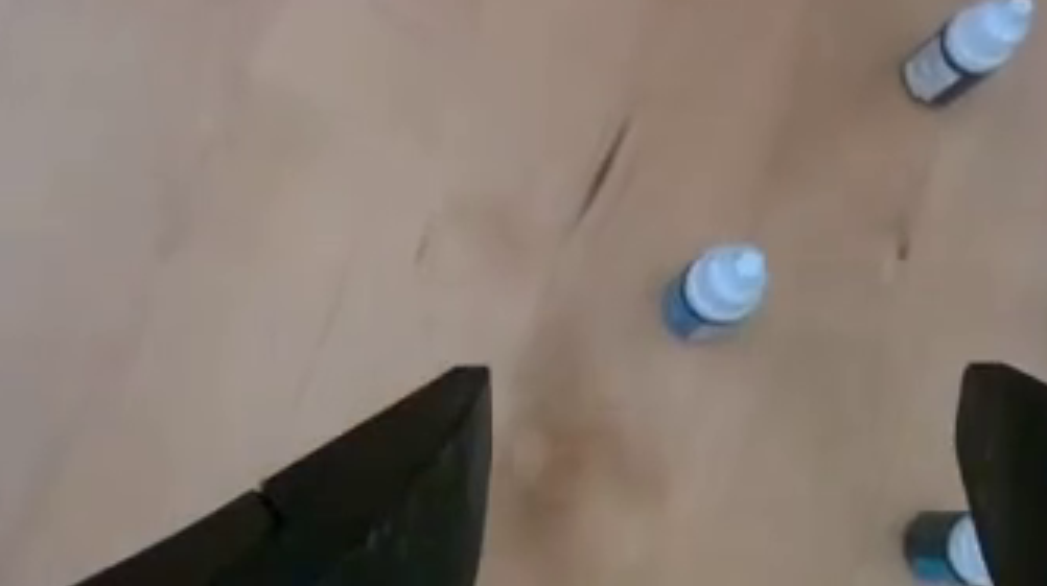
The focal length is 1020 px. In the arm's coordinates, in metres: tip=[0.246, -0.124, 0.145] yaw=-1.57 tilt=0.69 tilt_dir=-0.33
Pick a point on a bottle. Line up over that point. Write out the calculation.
Bottle: at (979, 39)
Where the gripper would land: (488, 488)
Error right in the image ≈ 0.122 m
Error up in the image ≈ 0.115 m
Image right, in the arm's axes = (cos(yaw), sin(yaw)) = (cos(-1.57), sin(-1.57)) = (0.001, -1.000)
Image up, in the arm's axes = (-sin(yaw), cos(yaw)) = (1.000, 0.001)
Move = error right · image right + error up · image up = 0.122 · (0.001, -1.000) + 0.115 · (1.000, 0.001) = (0.115, -0.122) m
Target = tip + move = (0.246, -0.124) + (0.115, -0.122) = (0.361, -0.246) m
Length of the move = √(0.115² + (-0.122)²) = 0.168 m
Lined up before moving (within 0.02 m)? 0.168 ≥ 0.02, so no
